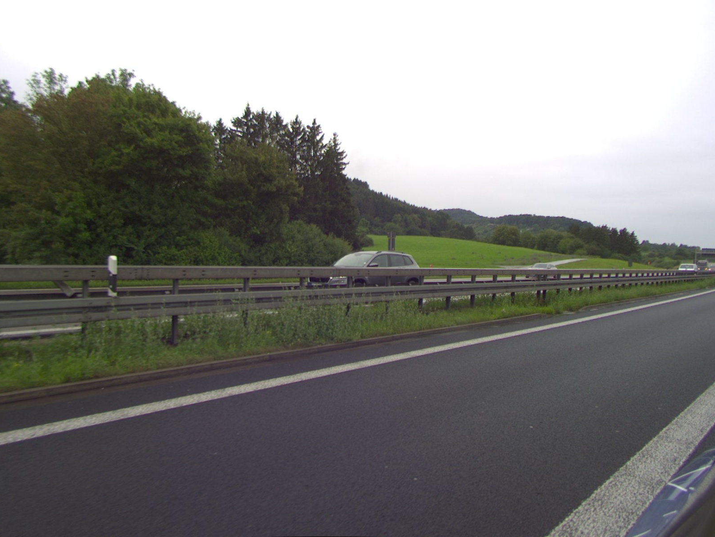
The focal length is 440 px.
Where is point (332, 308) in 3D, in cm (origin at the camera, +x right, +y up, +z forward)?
(-50, -77, 880)

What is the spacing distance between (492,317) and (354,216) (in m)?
50.6

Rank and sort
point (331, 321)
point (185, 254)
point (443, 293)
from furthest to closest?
point (185, 254)
point (443, 293)
point (331, 321)

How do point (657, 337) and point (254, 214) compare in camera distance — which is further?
point (254, 214)

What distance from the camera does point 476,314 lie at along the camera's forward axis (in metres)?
11.7

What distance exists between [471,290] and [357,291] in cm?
459

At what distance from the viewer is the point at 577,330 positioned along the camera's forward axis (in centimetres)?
1030

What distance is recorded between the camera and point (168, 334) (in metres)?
7.37

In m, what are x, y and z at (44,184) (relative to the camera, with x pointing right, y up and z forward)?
(-14.64, 3.76, 19.69)

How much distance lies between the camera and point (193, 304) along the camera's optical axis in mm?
6813

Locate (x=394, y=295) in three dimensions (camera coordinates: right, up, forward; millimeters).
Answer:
(792, -565, 9818)

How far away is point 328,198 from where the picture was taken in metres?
60.0

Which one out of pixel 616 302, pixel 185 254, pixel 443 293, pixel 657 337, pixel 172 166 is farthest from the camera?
pixel 172 166

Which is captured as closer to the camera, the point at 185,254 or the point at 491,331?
the point at 491,331

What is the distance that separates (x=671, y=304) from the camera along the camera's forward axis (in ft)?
61.0

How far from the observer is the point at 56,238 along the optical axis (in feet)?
63.7

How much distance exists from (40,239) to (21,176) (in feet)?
15.3

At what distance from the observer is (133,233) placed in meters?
22.1

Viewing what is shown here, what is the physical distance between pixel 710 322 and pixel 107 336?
14.5 meters

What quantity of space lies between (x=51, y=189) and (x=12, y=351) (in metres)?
18.4

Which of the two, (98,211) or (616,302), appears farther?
(98,211)

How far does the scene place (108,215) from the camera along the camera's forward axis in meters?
21.0

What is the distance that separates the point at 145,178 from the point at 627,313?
21.4 meters
